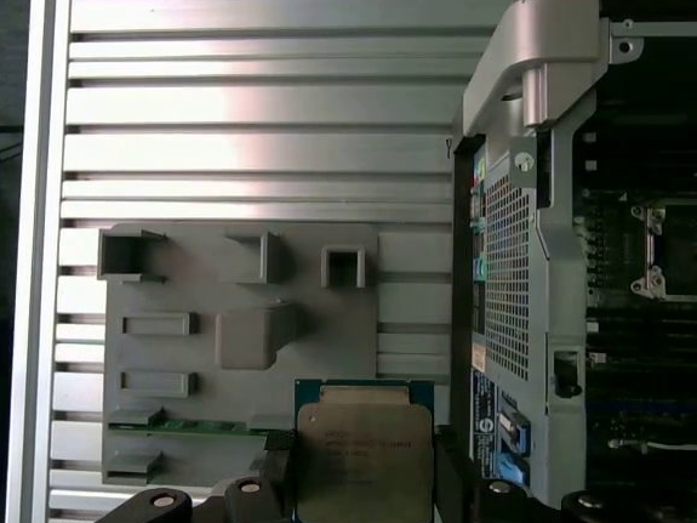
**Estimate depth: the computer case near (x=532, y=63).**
22 centimetres.

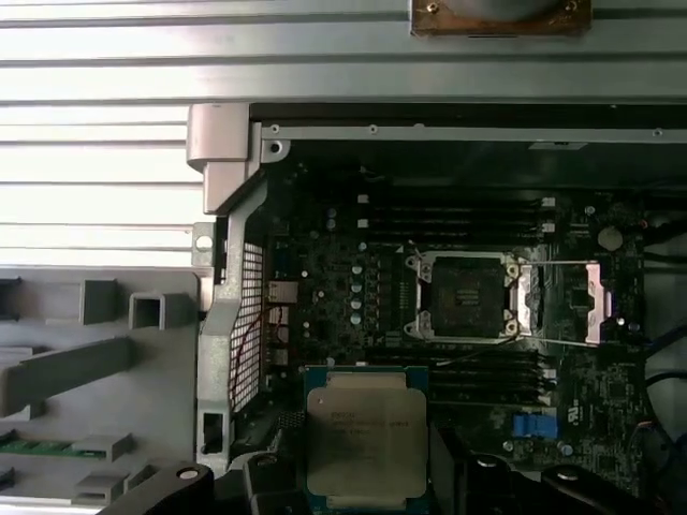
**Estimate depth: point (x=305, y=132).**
22 centimetres.

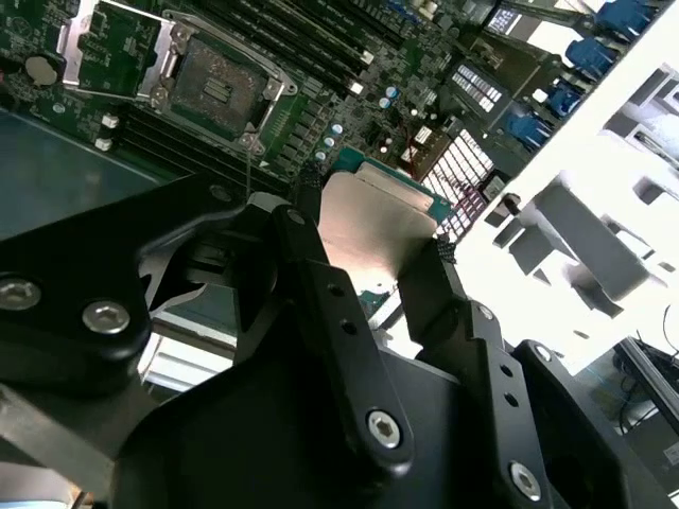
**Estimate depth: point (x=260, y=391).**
7 centimetres.

